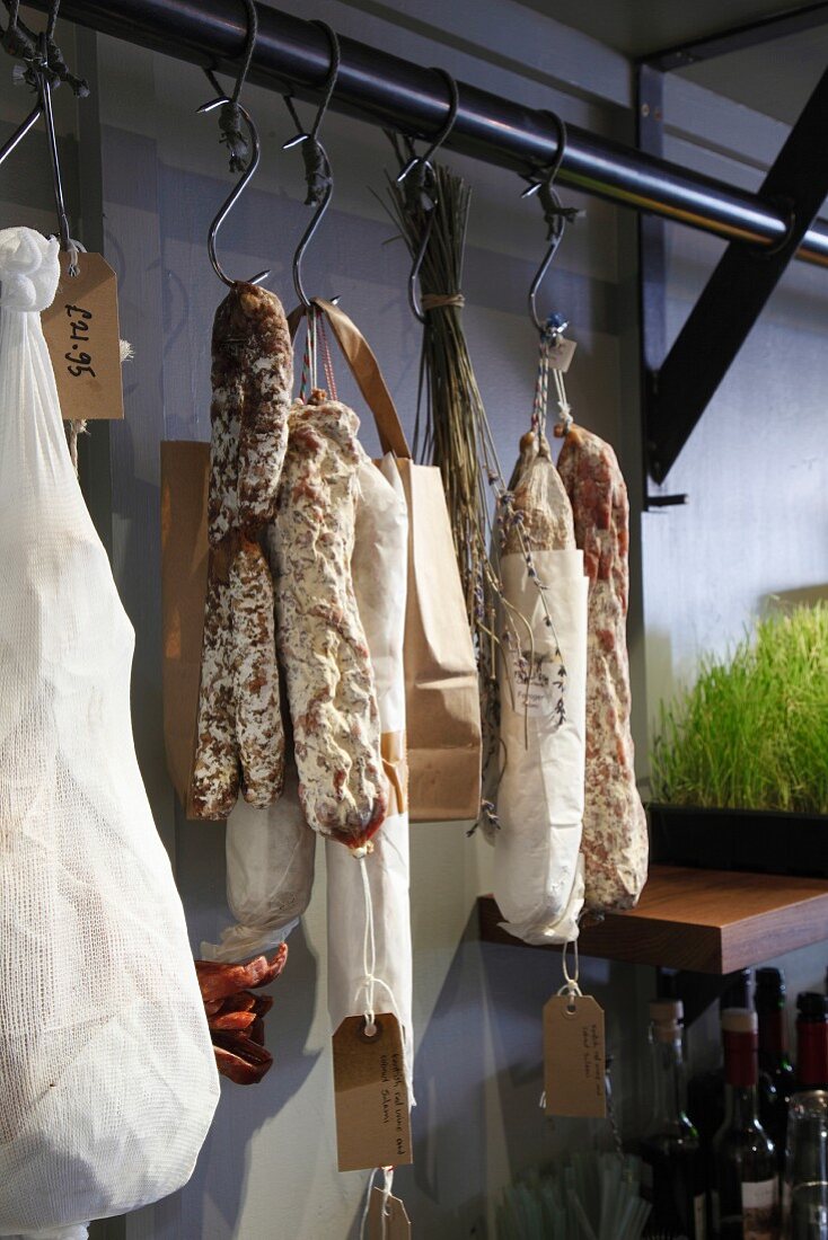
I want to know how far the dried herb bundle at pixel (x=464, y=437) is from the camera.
5.0 feet.
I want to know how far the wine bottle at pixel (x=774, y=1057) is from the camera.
6.3 feet.
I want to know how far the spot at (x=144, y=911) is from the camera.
3.7 feet.
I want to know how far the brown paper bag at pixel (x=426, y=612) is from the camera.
4.7 feet.
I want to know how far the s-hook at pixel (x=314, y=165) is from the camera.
4.5 feet.
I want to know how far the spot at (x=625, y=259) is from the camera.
6.5 feet.
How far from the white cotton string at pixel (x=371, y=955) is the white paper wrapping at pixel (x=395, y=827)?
0.3 feet.
